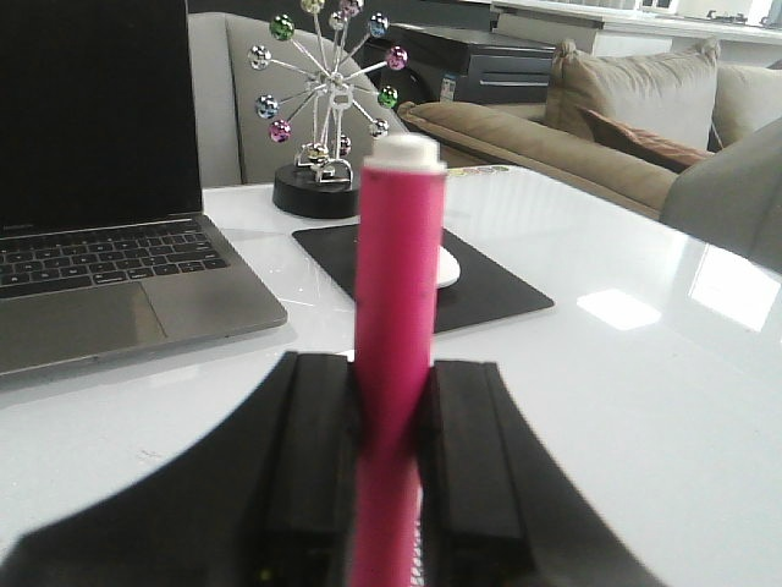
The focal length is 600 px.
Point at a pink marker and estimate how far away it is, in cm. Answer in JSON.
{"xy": [403, 176], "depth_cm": 9.4}
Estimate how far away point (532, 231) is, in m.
0.663
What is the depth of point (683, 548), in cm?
29.5
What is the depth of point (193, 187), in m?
0.570
